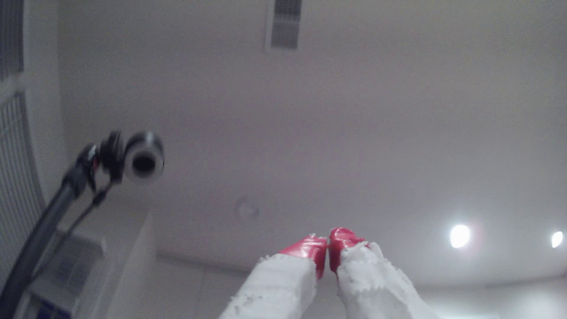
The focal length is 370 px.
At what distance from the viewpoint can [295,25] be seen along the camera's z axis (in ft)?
4.014

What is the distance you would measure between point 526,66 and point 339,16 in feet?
2.716

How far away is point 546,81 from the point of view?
3.964 feet

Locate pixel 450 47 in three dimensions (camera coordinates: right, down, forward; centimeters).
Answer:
(57.9, -45.3, 120.8)

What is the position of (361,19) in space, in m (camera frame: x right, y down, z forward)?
(0.225, -0.525, 1.194)

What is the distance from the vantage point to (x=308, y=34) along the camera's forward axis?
1.238 metres

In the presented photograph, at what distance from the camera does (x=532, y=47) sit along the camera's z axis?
1.144 meters

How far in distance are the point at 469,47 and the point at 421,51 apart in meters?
0.208

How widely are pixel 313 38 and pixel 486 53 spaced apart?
0.695m

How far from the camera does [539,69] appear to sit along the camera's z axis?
1187 mm

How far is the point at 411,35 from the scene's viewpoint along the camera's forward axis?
1.204 meters

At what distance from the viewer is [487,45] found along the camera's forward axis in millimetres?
1180

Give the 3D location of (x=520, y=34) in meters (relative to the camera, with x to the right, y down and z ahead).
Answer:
(0.921, -0.550, 1.126)

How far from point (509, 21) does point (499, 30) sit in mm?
71

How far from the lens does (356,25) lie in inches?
47.53

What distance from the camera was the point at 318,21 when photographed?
1211mm

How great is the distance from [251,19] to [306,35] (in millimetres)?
210
